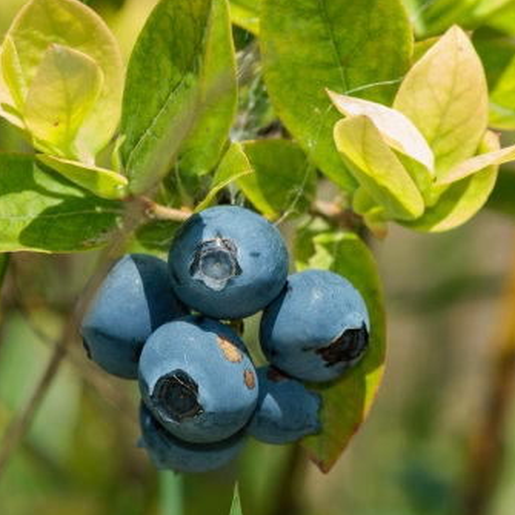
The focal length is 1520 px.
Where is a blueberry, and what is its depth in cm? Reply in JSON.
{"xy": [197, 380], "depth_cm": 15.9}
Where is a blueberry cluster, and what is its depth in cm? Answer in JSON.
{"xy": [211, 351], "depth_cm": 16.2}
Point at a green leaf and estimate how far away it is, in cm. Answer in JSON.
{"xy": [371, 368], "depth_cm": 18.2}
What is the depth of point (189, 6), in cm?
16.0
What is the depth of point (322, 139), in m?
0.18
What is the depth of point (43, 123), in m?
0.17
